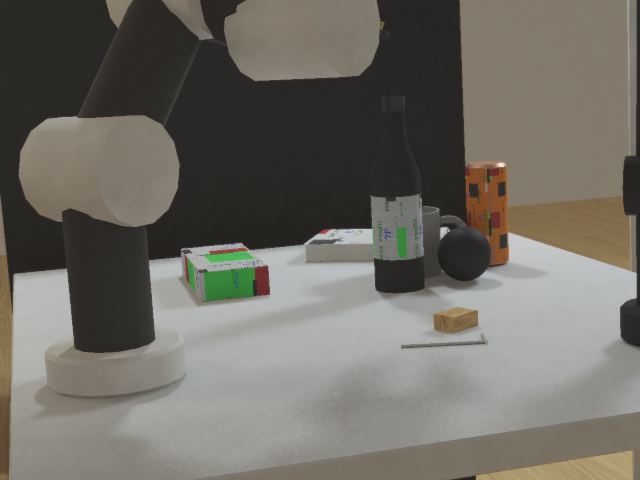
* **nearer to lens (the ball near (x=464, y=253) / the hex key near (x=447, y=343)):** hex key
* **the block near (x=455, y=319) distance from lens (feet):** 4
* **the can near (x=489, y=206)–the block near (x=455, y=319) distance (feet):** 1
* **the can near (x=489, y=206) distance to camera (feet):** 5
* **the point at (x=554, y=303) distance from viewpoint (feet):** 4
